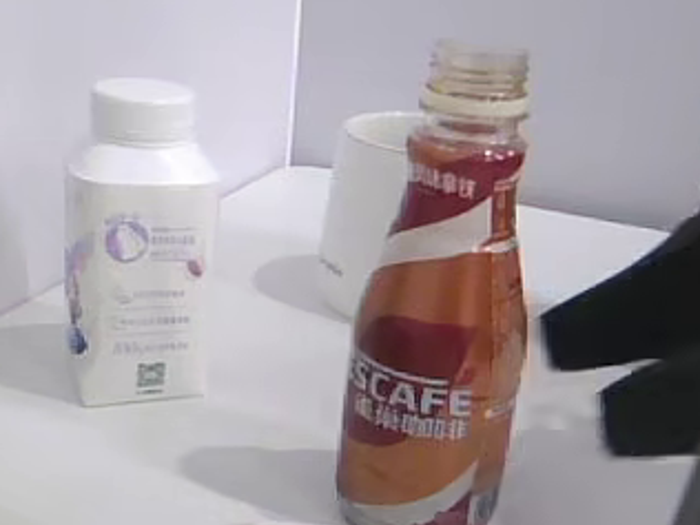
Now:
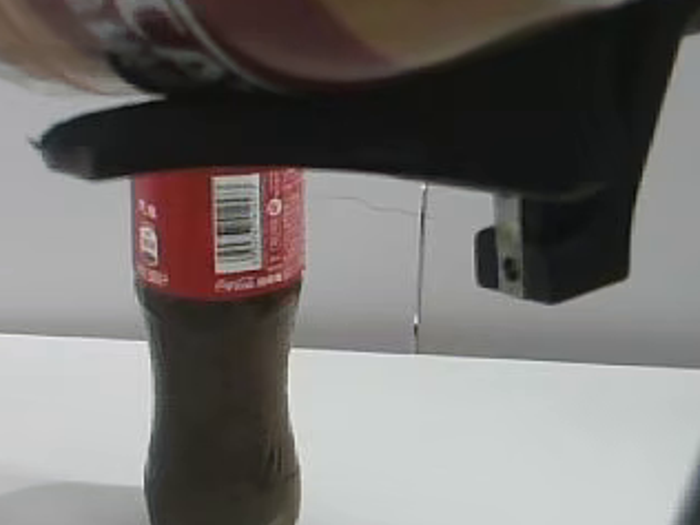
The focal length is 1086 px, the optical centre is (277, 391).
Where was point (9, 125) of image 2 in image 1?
[547, 15]
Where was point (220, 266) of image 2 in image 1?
out of view
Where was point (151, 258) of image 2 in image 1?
out of view
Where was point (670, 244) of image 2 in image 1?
out of view
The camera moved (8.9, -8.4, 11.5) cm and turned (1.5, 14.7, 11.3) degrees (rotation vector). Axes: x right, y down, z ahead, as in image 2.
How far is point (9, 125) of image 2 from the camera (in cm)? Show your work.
Match in image 1: (547, 15)
Lens distortion: small
With the camera's turn undone = (547, 15) rotated by (-1.5, -14.7, -11.3) degrees = (191, 37)
Parallax in x = 191 - 9 = 182 px
Pixels from centre = 191 - 277 = -86 px
Depth = (focal length * move right - pixels from centre * move ahead) / parallax = (1086 * 8.9 - (-86) * 11.5) / 182 = (9665.4 - (-989)) / 182 = 10654.4 / 182 = 58.5 cm
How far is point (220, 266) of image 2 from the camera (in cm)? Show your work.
Match in image 1: out of view, so can't triangulate
Estimated depth ~ 36.5 cm
